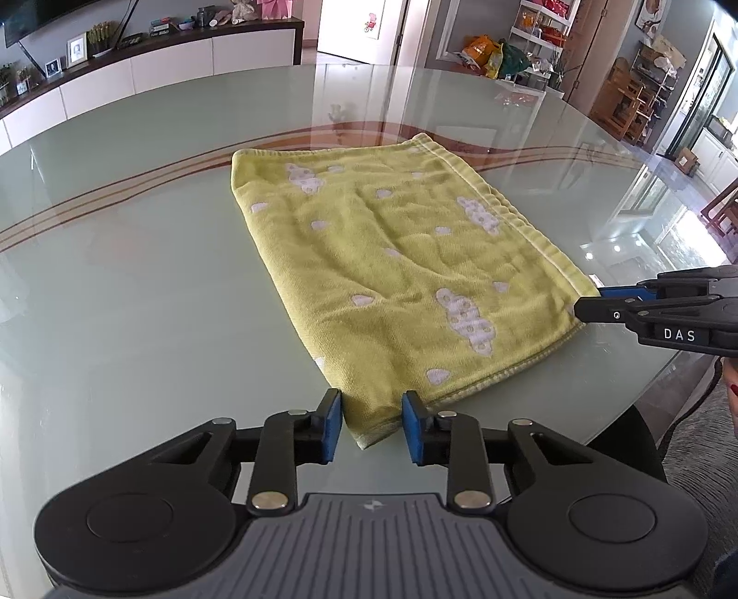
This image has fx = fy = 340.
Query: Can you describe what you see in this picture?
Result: My gripper is holding one corner of a yellow patterned cloth on a shiny table, while another gripper on the right is at a different corner, with a home interior in the background.
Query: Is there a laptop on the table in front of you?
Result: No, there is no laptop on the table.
Query: closer to camera: the spot at (x=433, y=247) or the spot at (x=190, y=342)?
Result: spot at (x=190, y=342)
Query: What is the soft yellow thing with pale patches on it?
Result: A towel or cloth
